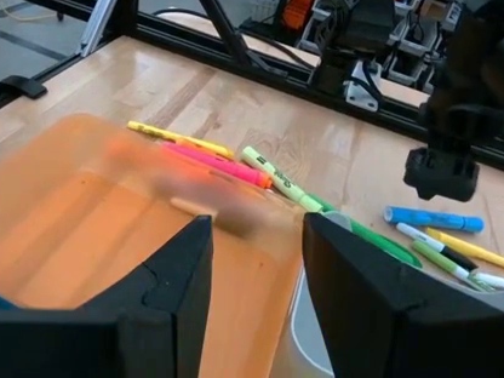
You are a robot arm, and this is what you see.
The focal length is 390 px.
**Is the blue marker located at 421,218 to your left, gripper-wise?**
no

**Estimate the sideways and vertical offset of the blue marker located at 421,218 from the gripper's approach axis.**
8.7 inches to the right and 6.3 inches down

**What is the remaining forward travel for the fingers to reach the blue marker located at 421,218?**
11.8 inches

